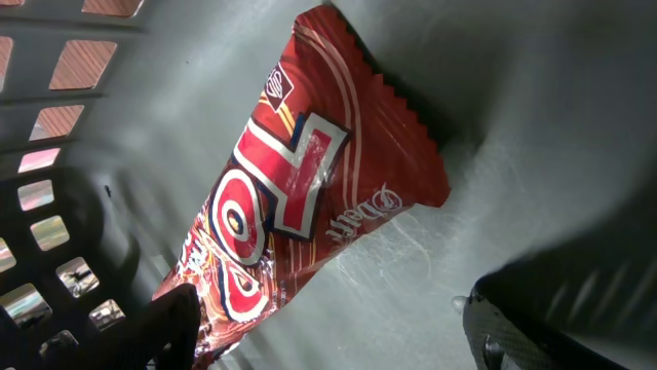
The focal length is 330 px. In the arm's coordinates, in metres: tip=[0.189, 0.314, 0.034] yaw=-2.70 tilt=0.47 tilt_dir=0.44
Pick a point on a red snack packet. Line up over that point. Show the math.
Red snack packet: at (298, 195)
Going straight down, the gripper lands at: (352, 266)
Offset right in the picture ≈ -0.005 m
Offset up in the picture ≈ 0.036 m
Picture right, in the arm's axes = (cos(yaw), sin(yaw)) = (cos(-2.70), sin(-2.70)) = (-0.904, -0.427)
Picture up, in the arm's axes = (-sin(yaw), cos(yaw)) = (0.427, -0.904)
Move = offset right · picture right + offset up · picture up = -0.005 · (-0.904, -0.427) + 0.036 · (0.427, -0.904) = (0.020, -0.030) m
Goal = tip + move = (0.189, 0.314) + (0.020, -0.030) = (0.209, 0.284) m
Distance to move = √(0.020² + (-0.030)²) = 0.036 m
Lined up before the move (within 0.02 m)? 0.036 ≥ 0.02, so no
